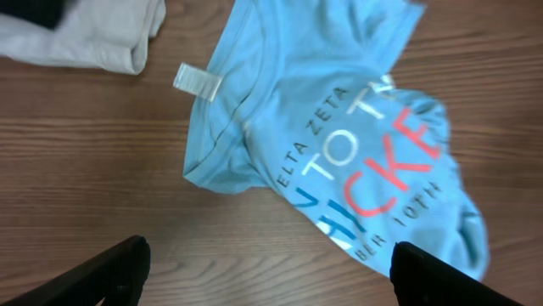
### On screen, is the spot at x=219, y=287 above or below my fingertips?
Below

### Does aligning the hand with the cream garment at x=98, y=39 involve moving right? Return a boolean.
False

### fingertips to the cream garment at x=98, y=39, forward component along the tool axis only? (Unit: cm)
About 16.4 cm

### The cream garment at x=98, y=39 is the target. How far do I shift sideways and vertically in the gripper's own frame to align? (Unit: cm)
Left by 13.8 cm, up by 5.8 cm

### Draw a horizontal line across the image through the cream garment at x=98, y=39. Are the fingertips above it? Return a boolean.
False

